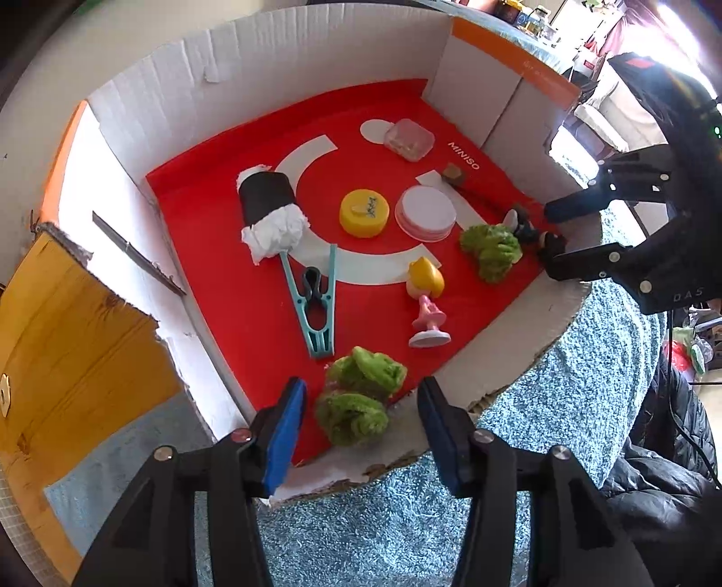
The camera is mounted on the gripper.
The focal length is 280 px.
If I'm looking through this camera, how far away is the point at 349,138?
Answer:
approximately 0.192 m
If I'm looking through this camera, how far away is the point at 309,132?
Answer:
approximately 0.186 m
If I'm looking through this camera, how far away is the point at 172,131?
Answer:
approximately 0.121 m
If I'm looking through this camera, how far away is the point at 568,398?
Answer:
approximately 0.168 m
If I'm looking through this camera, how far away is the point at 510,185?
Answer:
approximately 0.205 m
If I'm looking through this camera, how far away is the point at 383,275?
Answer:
approximately 0.161 m
